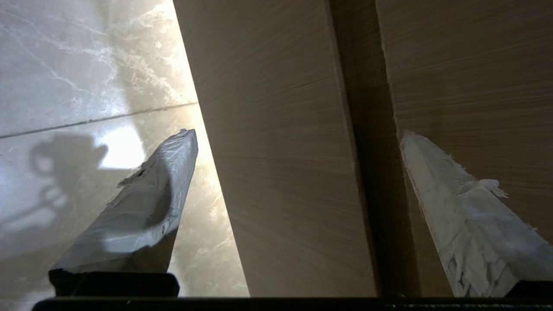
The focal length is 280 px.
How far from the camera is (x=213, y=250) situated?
62.5 centimetres

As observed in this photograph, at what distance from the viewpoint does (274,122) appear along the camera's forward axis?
21.8 centimetres

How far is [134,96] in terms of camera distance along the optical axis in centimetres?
54.0

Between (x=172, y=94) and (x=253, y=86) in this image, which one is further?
(x=172, y=94)

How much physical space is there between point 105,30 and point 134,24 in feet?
0.178

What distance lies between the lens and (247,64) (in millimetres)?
234

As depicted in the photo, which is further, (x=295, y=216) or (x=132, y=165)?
(x=132, y=165)

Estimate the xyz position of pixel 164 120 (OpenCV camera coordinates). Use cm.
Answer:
(-22.8, -7.1, 57.0)

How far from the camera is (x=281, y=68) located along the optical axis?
19.6 cm

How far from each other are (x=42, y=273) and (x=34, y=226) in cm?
8.2

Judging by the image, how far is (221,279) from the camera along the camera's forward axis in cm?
63.5

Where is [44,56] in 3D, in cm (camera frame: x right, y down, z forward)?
(-39.0, -16.7, 46.8)

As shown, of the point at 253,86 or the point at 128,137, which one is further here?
the point at 128,137

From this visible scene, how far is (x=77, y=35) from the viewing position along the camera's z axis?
19.31 inches

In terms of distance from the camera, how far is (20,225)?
1.481 ft

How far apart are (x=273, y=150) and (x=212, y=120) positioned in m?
0.135

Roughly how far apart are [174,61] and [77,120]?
0.693 ft

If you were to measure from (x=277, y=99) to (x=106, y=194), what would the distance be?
45.7cm

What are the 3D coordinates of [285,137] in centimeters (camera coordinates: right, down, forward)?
(0.7, -1.3, 21.1)

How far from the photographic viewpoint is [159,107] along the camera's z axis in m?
0.564

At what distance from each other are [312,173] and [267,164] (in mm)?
60
